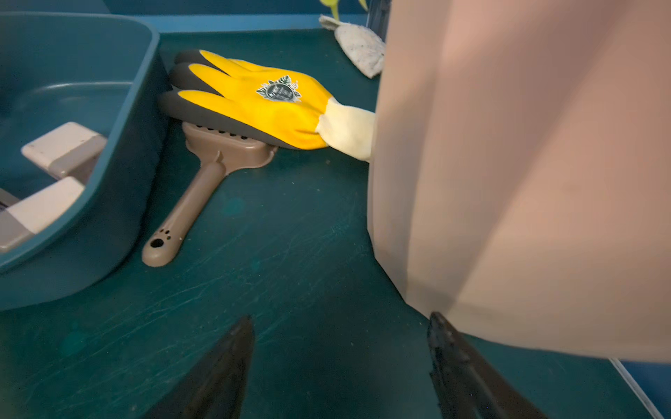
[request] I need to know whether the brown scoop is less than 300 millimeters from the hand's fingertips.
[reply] Yep
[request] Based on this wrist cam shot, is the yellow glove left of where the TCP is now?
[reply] Yep
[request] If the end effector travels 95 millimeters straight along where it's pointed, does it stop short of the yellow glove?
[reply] Yep
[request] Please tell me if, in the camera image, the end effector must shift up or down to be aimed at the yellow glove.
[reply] Camera frame says up.
